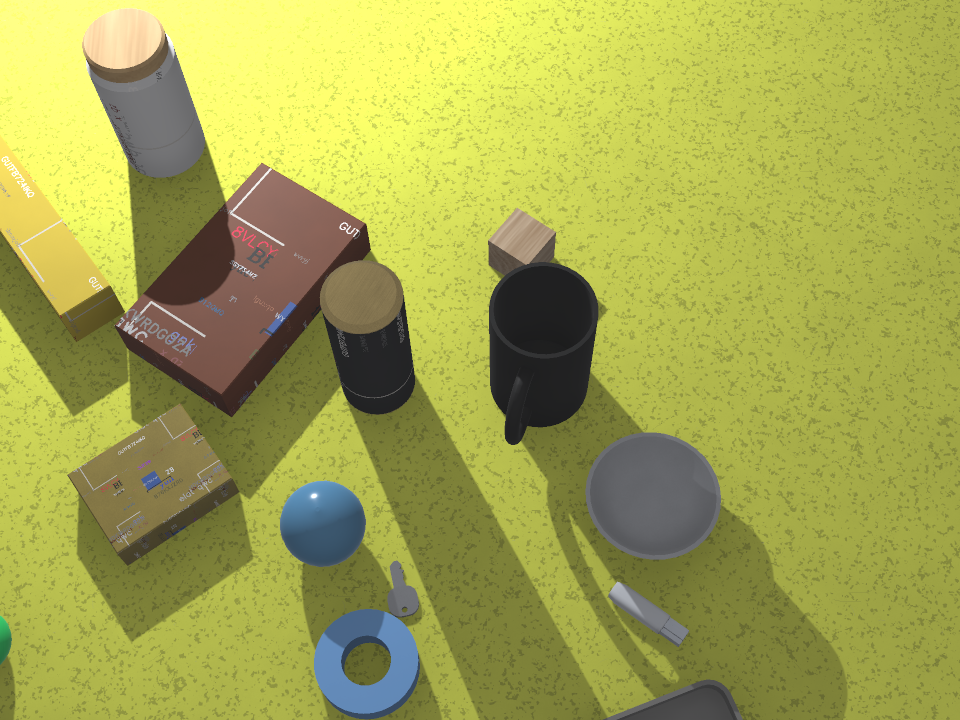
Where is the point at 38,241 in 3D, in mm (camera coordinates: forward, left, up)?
(929, 323, 87)

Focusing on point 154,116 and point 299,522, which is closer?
point 299,522

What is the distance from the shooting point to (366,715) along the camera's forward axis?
2.635 ft

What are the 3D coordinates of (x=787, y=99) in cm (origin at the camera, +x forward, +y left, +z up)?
(102.7, -24.9, 21.1)

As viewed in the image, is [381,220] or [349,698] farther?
[381,220]

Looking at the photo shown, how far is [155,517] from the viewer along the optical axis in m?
0.847

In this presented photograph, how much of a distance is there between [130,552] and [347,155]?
1.170 ft

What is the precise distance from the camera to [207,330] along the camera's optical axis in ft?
2.944

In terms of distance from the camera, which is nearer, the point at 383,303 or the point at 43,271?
the point at 383,303

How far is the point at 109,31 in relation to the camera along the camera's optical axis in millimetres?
898

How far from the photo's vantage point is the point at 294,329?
3.028 ft

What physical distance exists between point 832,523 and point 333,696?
355 mm

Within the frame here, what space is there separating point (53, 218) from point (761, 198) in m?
0.537

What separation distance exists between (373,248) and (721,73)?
32.4cm

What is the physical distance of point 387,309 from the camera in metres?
0.794

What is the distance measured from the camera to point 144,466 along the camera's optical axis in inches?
34.00

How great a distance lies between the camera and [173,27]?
106.9 centimetres
